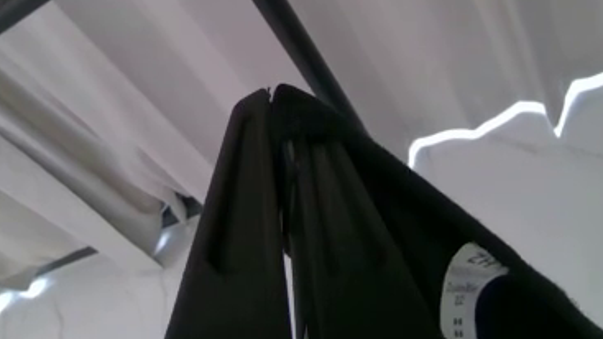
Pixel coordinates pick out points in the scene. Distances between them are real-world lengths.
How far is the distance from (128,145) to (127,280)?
1.783 feet

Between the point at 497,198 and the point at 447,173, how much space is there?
0.14 m

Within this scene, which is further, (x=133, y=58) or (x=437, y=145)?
(x=437, y=145)

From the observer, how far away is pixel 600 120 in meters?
1.35

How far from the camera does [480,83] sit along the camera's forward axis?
1370mm

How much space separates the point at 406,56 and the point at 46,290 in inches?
58.40

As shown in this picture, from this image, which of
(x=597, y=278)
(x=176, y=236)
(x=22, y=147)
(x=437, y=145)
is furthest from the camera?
(x=176, y=236)

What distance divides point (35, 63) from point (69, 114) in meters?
0.20

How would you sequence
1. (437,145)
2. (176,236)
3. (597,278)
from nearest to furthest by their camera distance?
(597,278)
(437,145)
(176,236)

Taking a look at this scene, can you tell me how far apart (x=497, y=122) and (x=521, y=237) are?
32.6cm

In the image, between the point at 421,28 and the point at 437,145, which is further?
the point at 437,145

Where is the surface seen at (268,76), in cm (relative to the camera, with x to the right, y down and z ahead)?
(-8.0, -22.4, 127.6)

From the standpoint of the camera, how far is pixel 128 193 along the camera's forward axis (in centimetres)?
161.0

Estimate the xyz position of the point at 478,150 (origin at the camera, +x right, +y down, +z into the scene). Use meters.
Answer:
(0.451, -0.052, 1.447)

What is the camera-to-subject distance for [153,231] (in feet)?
5.63

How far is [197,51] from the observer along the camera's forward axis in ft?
3.99

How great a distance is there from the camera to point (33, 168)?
1370mm

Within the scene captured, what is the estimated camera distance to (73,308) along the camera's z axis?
1.76 metres

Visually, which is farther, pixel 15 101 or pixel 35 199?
pixel 35 199

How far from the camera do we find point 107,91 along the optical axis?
1.23 metres

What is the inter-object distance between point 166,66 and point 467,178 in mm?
801

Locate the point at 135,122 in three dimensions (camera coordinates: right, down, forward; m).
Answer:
(-0.423, -0.118, 1.318)

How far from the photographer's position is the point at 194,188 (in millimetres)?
1527
